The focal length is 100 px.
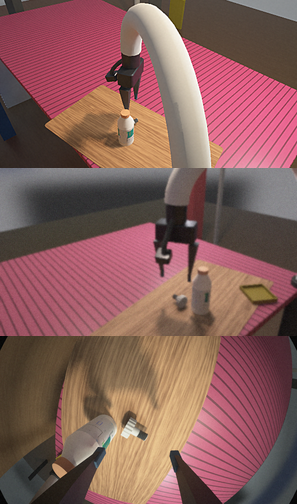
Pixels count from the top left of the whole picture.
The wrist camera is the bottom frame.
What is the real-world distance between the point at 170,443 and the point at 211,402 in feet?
0.426

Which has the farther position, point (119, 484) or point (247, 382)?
point (119, 484)

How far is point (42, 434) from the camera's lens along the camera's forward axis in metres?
0.401

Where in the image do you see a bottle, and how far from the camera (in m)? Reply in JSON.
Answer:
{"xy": [85, 443], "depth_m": 0.103}

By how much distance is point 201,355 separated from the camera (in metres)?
0.158

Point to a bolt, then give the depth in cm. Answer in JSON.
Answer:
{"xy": [135, 431], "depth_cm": 17.9}

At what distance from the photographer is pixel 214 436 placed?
217 mm

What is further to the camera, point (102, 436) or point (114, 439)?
point (114, 439)

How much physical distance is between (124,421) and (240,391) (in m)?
0.296

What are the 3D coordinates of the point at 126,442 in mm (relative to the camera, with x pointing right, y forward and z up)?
(-48, 216, -48)

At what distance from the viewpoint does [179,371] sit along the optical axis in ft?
0.561

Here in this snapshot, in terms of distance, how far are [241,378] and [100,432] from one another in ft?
1.094

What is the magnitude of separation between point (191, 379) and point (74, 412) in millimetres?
265

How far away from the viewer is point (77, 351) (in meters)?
0.151

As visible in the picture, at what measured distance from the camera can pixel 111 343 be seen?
152 millimetres

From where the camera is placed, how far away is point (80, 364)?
162 mm

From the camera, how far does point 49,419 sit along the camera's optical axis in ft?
1.430

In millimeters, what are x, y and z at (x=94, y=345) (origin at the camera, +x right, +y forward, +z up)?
(-112, 151, 154)

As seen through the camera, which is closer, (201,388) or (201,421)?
(201,388)
